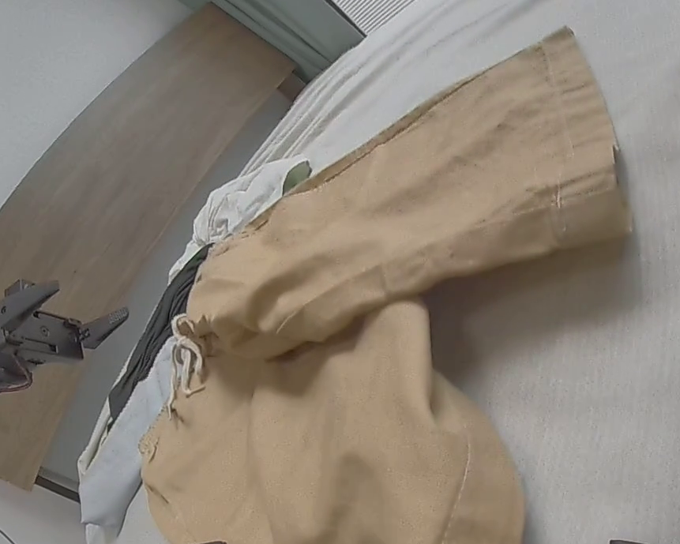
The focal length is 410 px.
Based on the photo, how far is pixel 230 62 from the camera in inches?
52.00

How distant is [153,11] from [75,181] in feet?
2.330

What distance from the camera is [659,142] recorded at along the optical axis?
13.1cm

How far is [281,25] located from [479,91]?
1275 millimetres

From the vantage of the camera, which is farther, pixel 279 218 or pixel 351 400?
pixel 279 218

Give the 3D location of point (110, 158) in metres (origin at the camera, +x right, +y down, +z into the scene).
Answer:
(-0.628, -0.319, 1.071)

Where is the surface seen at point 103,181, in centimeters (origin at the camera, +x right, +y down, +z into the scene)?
(-63.0, -25.1, 104.8)

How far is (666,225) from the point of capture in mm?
110

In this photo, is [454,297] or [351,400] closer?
[351,400]

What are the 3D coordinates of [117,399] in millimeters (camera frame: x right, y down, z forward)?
(-354, 184, 593)

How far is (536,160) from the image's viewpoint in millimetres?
186

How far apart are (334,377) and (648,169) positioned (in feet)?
0.485

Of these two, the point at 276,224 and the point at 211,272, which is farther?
the point at 276,224

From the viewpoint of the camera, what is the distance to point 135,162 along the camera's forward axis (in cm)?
110.3

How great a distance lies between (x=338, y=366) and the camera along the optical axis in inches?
6.38

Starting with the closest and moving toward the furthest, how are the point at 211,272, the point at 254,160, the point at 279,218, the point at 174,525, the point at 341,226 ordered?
the point at 341,226 → the point at 174,525 → the point at 211,272 → the point at 279,218 → the point at 254,160

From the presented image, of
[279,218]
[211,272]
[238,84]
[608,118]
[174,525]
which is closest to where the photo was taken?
[608,118]

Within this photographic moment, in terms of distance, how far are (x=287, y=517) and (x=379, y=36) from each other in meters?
1.093

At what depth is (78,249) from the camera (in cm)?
97.9

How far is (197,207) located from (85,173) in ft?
1.065

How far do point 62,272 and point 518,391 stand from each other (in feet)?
3.658

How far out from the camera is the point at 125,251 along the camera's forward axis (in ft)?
3.400

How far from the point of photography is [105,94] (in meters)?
1.098
